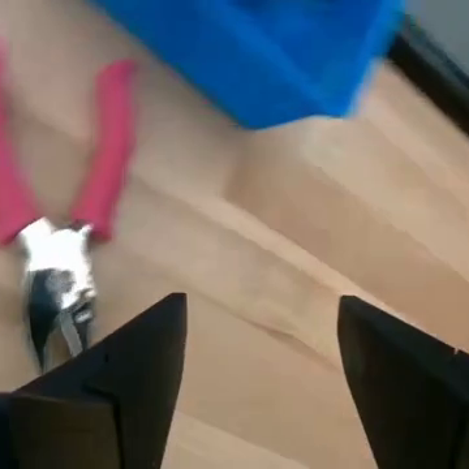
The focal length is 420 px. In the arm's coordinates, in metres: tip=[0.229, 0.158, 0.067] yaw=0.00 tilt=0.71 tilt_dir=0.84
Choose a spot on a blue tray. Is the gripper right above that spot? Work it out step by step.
Blue tray: at (255, 52)
Where the gripper would land: (152, 310)
Error right in the image ≈ 0.022 m
Error up in the image ≈ 0.100 m
Image right, in the arm's axes = (cos(yaw), sin(yaw)) = (cos(0.00), sin(0.00)) = (1.000, 0.000)
Image up, in the arm's axes = (-sin(yaw), cos(yaw)) = (0.000, 1.000)
Move = error right × image right + error up × image up = 0.022 × (1.000, 0.000) + 0.100 × (0.000, 1.000) = (0.022, 0.100) m
Target = tip + move = (0.229, 0.158) + (0.022, 0.100) = (0.251, 0.258) m
Length of the move = √(0.022² + 0.100²) = 0.102 m
Lined up (within 0.02 m)? 0.102 ≥ 0.02, so no
